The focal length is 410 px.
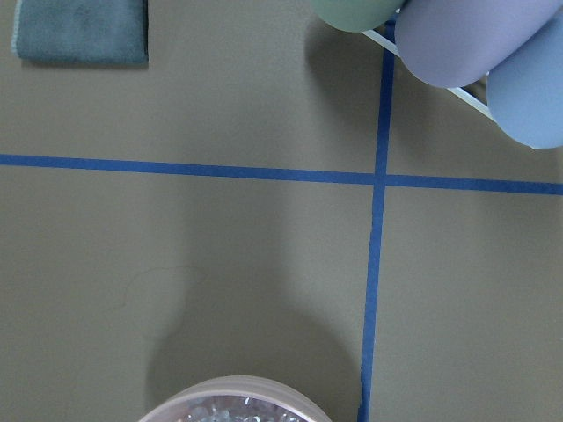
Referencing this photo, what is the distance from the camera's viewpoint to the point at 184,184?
0.377m

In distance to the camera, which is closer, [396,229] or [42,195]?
[396,229]

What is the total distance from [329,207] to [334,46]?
5.63 inches

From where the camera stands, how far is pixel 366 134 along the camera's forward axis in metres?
0.359

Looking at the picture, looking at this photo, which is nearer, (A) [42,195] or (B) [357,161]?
(B) [357,161]

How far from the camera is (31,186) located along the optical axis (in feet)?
1.283

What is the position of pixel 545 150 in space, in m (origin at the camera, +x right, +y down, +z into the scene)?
(0.224, -0.050, 0.345)

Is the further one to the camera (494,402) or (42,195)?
(42,195)

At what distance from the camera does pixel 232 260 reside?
1.232ft

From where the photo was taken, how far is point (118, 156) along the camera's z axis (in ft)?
1.252

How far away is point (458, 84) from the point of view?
0.287 metres

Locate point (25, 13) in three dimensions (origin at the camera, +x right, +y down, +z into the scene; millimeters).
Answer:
(-238, -182, 375)

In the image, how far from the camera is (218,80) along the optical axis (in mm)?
370

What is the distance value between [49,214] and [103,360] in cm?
14.9

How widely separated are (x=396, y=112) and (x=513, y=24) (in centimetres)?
13.2

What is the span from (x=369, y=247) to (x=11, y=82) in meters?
0.372

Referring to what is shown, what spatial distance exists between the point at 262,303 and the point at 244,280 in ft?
0.089

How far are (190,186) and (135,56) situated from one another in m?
0.128

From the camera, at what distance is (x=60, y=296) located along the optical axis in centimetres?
39.3

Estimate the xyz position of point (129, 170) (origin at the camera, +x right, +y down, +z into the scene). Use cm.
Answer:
(-14.3, -3.7, 38.0)

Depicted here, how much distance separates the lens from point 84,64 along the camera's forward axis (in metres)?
0.381
